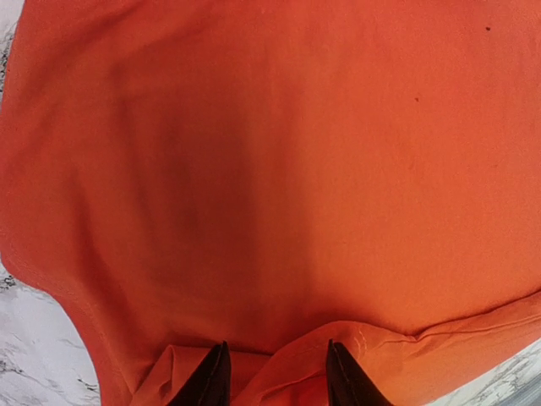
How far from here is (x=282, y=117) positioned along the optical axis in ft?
0.370

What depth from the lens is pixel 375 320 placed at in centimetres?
14.8

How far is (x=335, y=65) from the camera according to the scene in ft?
0.358

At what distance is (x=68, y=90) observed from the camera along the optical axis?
9.5 centimetres

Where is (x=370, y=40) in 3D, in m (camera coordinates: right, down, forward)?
(0.042, -0.075, 0.107)

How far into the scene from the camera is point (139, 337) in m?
0.129

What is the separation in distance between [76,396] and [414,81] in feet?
0.981

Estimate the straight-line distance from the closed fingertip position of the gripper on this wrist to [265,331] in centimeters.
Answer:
4.9

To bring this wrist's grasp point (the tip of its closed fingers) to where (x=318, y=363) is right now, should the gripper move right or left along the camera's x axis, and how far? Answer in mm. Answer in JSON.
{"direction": "right", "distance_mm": 21}

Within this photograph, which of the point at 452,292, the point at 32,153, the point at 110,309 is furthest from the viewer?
the point at 452,292

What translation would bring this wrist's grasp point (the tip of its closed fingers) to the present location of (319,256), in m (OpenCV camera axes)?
(0.019, -0.031, 0.039)

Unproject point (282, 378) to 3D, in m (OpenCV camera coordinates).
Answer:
(0.004, 0.090, 0.133)

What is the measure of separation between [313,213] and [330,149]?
0.029 meters

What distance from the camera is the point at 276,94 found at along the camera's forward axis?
110 millimetres

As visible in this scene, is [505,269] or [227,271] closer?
[227,271]

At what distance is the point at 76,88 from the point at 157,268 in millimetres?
91

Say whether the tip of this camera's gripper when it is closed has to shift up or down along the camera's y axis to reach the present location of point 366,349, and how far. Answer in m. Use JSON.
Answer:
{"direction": "down", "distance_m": 0.024}

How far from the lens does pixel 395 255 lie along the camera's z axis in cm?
13.8

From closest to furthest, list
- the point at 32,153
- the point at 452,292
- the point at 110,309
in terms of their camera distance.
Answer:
the point at 32,153, the point at 110,309, the point at 452,292

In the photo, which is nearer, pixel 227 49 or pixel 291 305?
pixel 227 49

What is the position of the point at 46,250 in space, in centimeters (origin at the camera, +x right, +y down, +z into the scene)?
(-11.0, 2.0, 10.5)

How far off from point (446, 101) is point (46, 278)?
8.68 inches

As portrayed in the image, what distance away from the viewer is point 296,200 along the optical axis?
0.404 ft

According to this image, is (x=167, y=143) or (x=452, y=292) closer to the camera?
(x=167, y=143)

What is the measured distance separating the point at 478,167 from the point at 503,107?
0.043m

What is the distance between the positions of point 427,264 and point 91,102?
0.186 m

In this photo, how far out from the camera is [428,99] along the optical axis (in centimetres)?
11.8
